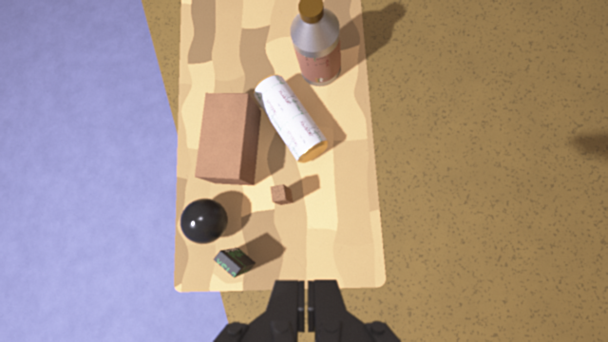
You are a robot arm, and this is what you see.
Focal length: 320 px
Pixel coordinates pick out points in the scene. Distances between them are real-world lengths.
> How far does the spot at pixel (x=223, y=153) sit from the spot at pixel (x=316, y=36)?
Roughly 196 millimeters.
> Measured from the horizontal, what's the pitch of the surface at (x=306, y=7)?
Roughly 0 deg.
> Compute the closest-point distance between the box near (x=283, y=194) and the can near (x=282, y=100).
Roughly 40 millimeters.
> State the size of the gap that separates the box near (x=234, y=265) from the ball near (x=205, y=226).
Roughly 23 millimeters.
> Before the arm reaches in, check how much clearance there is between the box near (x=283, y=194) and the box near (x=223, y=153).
Roughly 41 millimeters.
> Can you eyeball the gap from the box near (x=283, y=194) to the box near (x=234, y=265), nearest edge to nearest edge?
Roughly 90 millimeters.
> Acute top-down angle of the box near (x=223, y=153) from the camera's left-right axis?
Roughly 86 deg.
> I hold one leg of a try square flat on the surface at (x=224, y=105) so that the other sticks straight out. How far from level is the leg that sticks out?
Roughly 90 deg.
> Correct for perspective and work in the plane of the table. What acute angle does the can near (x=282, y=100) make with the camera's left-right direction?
Roughly 57 deg.
